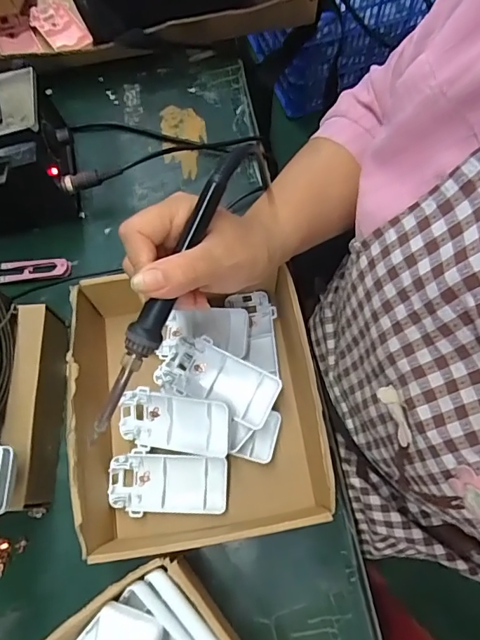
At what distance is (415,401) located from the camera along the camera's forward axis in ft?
0.963

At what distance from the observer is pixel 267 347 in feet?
1.386

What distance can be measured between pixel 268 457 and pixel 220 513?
5.9 cm

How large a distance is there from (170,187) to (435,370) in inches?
13.39

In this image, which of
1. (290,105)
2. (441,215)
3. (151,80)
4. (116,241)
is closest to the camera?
(441,215)

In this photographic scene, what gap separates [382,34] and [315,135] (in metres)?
1.062

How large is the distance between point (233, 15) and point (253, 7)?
26mm

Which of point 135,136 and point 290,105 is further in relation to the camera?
point 290,105

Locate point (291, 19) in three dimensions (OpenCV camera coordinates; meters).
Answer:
(0.063, -0.367, 0.562)

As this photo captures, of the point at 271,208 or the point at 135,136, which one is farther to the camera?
the point at 135,136

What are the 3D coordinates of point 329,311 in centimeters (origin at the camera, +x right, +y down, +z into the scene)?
(8.7, -0.9, 44.6)

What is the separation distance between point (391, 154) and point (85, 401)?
276 millimetres

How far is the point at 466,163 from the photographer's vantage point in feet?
0.796

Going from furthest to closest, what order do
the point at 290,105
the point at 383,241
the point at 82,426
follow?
the point at 290,105, the point at 82,426, the point at 383,241

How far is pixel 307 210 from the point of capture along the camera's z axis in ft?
1.212

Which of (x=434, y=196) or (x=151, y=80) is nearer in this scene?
(x=434, y=196)

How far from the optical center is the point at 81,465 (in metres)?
0.330

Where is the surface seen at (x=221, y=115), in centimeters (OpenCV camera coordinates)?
(-2.1, -23.6, 53.0)

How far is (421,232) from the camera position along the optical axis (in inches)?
10.78

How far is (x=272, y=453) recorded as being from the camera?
38.2cm

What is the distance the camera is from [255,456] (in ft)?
1.249

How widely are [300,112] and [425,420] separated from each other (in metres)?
1.339

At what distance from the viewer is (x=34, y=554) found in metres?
0.373
